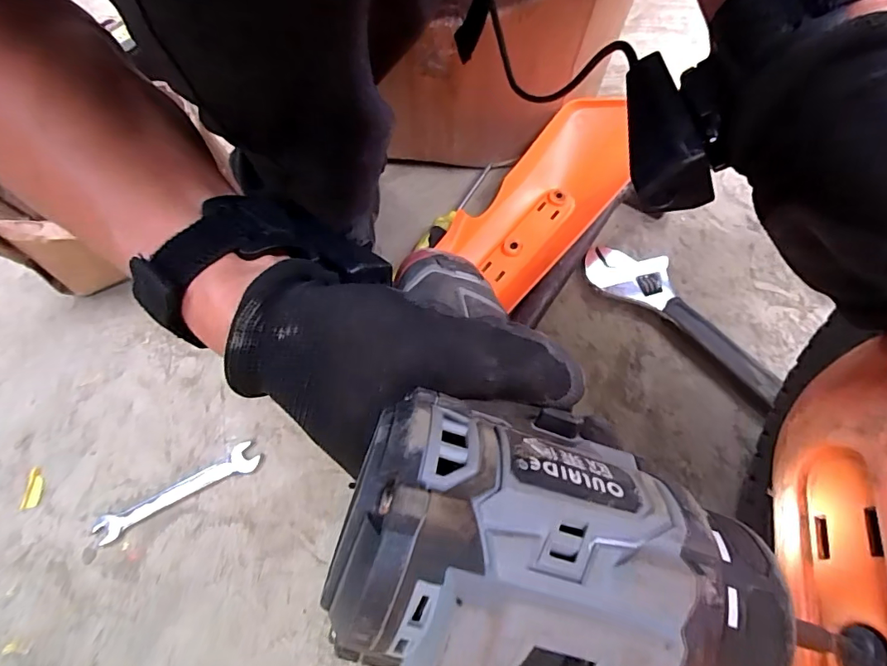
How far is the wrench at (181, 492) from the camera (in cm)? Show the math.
Opposite edges: (95, 542), (261, 457)
Real size parallel to the image plane ≈ 15.2 cm
Size in the image = √((261 - 95)² + (542 - 457)²) = 186 px
Focal length ≈ 470 px
Distance from the camera = focal length · real size / size in the image = 470 · 15.2 / 186 = 38.4 cm
